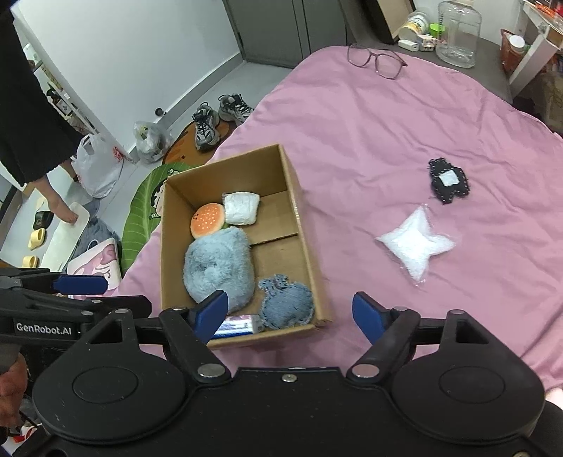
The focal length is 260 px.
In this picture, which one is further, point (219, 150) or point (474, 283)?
point (219, 150)

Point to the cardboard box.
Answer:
[303,244]

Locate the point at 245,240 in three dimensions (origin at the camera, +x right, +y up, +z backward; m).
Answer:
(-0.053, -0.010, -0.312)

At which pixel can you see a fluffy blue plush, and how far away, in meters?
(218, 267), 0.266 meters

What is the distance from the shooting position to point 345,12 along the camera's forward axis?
0.48 metres

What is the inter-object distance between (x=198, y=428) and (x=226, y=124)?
1.26 m

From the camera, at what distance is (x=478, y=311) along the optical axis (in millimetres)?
245

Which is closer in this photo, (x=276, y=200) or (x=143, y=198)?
(x=276, y=200)

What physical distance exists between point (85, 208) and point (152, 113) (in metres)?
0.63

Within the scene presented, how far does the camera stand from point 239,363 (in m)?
0.29

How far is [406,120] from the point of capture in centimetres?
38.3

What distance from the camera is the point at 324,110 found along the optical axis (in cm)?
42.3

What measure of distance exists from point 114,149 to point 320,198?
127.1 centimetres

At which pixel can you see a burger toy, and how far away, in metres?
(208, 220), 0.330 metres

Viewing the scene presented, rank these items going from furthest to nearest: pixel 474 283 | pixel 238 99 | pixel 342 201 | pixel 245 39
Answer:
pixel 245 39
pixel 238 99
pixel 342 201
pixel 474 283

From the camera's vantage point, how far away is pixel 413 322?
0.264 feet

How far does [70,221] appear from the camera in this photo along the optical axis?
3.505 feet

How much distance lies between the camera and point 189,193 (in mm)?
329

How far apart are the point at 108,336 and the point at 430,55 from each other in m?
0.82

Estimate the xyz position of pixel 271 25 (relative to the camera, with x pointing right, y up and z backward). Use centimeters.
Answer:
(-9.8, 109.0, -107.1)

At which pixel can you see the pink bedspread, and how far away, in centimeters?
[369,123], 39.3 centimeters
